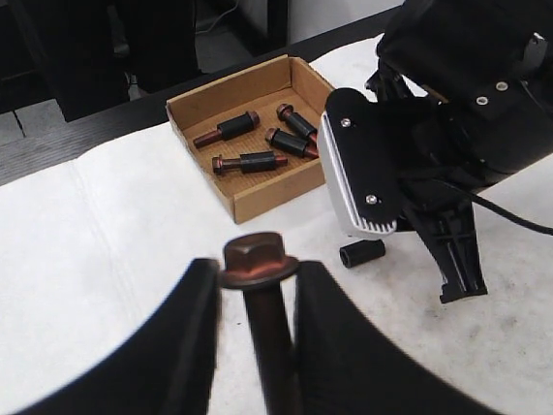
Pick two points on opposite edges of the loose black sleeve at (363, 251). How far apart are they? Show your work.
Actual size ≈ 3.6 cm
Endpoints: (341, 259), (383, 244)
Size in pixels = √((383 − 341)² + (259 − 244)²) = 45 px
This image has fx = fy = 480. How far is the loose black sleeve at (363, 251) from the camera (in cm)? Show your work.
Depth = focal length × actual size ÷ size in pixels = 480 × 3.6 ÷ 45 = 38.4 cm
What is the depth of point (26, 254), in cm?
41.9
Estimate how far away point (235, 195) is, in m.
0.403
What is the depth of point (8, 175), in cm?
48.7
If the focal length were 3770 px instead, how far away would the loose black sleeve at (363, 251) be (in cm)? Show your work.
Depth = focal length × actual size ÷ size in pixels = 3770 × 3.6 ÷ 45 = 301.6 cm
